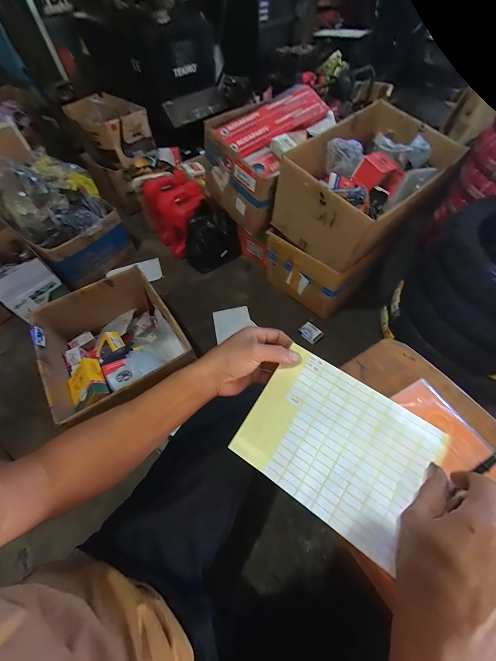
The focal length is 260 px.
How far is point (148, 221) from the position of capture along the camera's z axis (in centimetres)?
126.7

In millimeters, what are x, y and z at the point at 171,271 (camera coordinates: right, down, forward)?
(-352, -273, 1188)

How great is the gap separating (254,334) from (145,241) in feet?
3.69

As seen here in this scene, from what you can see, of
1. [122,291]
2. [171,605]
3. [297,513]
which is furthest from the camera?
[122,291]

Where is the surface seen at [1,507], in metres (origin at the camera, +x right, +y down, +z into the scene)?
(-0.231, 0.166, 0.243)

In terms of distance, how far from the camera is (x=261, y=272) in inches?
44.23

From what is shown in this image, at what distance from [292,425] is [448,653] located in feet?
0.65

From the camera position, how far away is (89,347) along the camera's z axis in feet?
2.98

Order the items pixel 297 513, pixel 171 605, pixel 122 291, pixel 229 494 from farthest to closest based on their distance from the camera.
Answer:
pixel 122 291
pixel 297 513
pixel 229 494
pixel 171 605

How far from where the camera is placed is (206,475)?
16.88 inches

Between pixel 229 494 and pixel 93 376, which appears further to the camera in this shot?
pixel 93 376

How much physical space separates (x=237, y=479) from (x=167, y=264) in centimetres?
99.7

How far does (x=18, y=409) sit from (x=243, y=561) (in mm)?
813

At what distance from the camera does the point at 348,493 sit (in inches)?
11.62

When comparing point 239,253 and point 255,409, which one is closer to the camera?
point 255,409

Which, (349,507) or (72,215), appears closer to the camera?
(349,507)

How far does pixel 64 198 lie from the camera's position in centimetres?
91.4

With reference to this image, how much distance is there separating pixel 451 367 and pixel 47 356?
113.8cm

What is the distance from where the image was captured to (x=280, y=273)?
101.0cm

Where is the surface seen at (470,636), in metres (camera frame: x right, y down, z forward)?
(0.147, 0.201, 0.170)

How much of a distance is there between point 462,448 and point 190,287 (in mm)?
973

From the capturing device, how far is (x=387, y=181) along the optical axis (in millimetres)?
798

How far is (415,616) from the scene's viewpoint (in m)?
0.19
